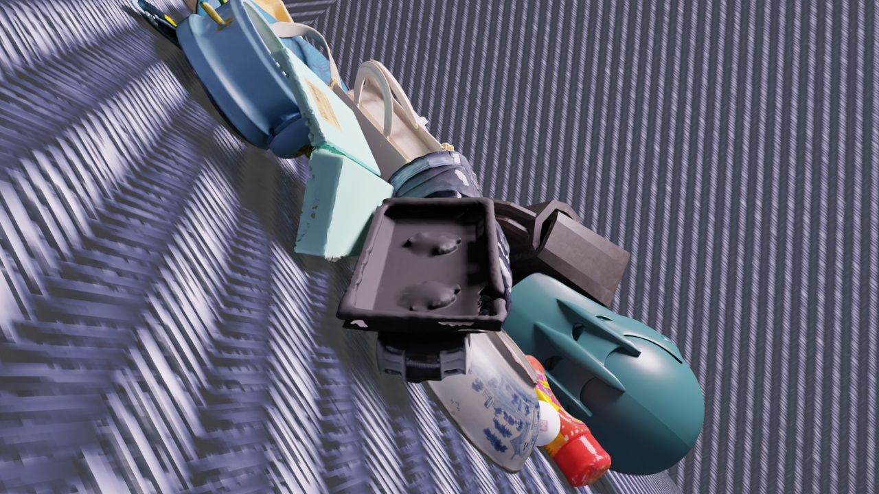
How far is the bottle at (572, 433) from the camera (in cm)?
63.7
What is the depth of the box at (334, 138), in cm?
47.1
